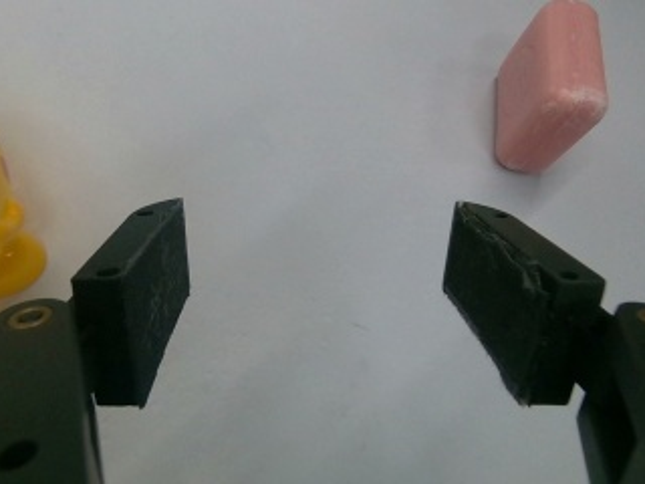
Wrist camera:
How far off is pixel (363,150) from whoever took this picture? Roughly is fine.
~24 cm
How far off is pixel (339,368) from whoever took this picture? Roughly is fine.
~19 cm
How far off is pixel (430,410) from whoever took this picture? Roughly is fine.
~19 cm
